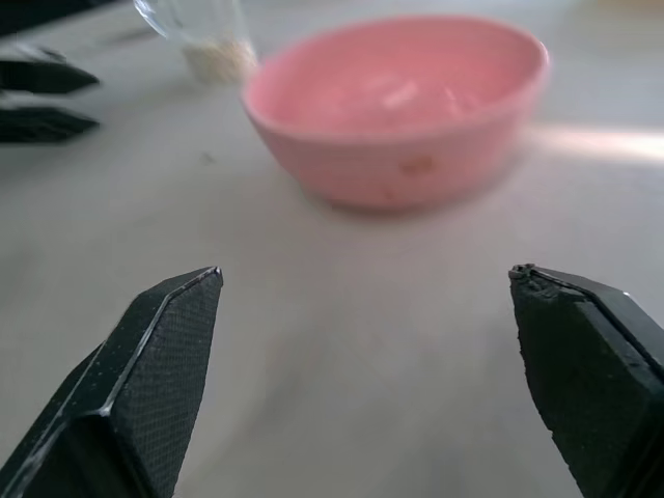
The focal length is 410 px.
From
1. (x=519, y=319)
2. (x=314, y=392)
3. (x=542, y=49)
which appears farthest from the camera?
(x=542, y=49)

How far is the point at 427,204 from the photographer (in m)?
0.186

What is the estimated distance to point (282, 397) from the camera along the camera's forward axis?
121mm

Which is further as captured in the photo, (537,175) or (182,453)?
(537,175)

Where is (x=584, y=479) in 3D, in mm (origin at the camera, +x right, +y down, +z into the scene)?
(44, 39, 69)

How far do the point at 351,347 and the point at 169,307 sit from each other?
0.075 m

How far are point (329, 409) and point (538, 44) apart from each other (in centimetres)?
17.1

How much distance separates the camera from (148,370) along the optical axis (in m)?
0.064

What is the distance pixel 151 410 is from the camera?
0.065m

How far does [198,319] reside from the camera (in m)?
0.086

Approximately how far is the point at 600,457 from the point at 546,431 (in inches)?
0.81

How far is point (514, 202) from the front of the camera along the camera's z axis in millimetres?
177

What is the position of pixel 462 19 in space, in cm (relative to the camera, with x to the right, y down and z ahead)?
(6.7, -11.4, 20.1)

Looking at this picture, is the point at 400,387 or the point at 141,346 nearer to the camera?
the point at 141,346

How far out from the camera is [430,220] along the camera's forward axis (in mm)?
179

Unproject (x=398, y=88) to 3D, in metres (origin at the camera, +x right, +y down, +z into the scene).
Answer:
(0.040, -0.089, 0.228)

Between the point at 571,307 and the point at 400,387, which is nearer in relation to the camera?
the point at 571,307

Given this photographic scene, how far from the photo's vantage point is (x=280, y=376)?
0.418 feet

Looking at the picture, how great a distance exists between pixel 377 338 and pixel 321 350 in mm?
19

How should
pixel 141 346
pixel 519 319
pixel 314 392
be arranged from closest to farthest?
pixel 141 346 → pixel 519 319 → pixel 314 392

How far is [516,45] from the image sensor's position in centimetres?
18.4
